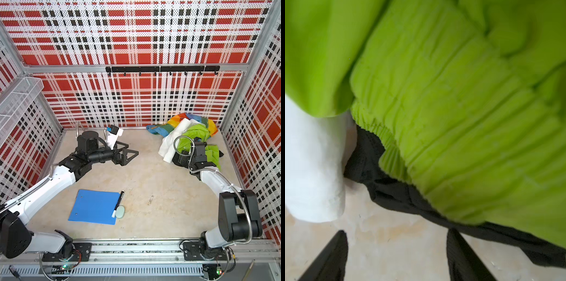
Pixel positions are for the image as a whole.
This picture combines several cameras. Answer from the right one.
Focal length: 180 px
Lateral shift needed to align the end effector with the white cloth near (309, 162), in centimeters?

Left 6.3 cm

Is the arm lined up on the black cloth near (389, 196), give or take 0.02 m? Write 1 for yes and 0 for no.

0

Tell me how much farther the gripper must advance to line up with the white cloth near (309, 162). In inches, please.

1.9 in

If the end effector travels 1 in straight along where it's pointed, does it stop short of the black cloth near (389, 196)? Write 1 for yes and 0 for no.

1

